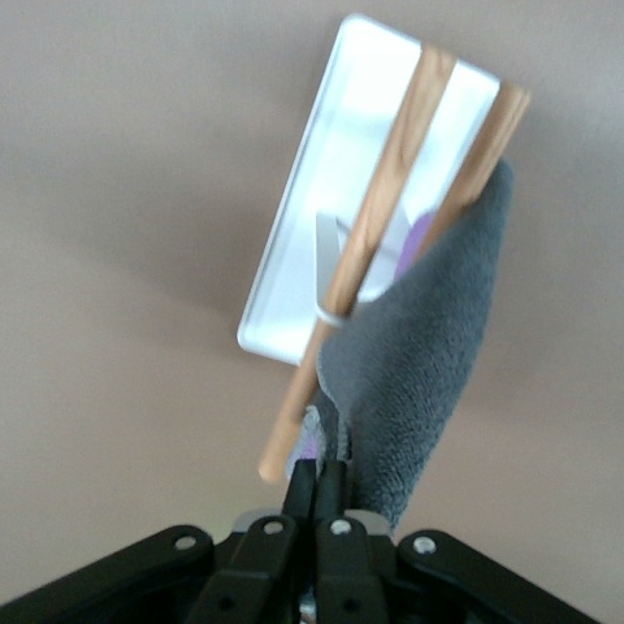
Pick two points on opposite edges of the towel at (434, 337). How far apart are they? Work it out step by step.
Real span: about 4.7 cm
Opposite edges: (368, 305), (474, 357)
Apparent span = sqrt((474 - 368)^2 + (357 - 305)^2) = 118 px
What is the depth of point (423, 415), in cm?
17.8
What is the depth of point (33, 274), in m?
0.368
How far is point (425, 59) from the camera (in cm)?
19.0
